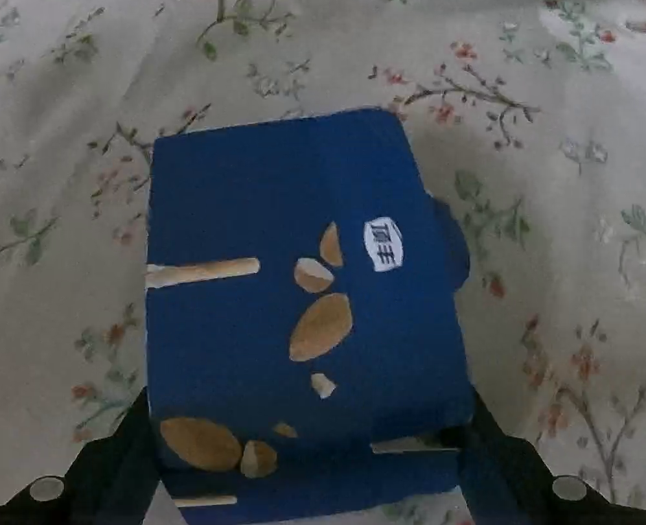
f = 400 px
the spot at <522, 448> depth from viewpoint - 7.9 cm.
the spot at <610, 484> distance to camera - 10.2 cm.
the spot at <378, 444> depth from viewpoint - 8.7 cm.
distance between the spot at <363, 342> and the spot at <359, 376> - 0.8 cm.
